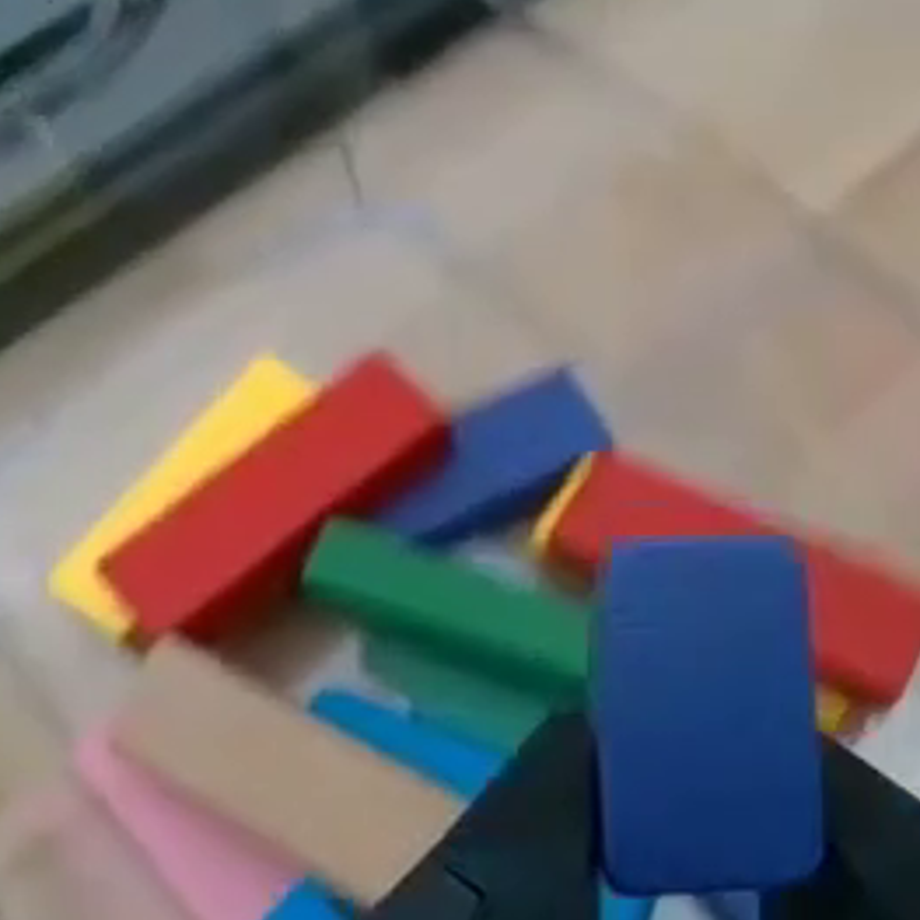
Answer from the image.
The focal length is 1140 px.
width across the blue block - 0.015 m
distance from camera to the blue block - 0.077 m
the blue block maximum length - 0.024 m
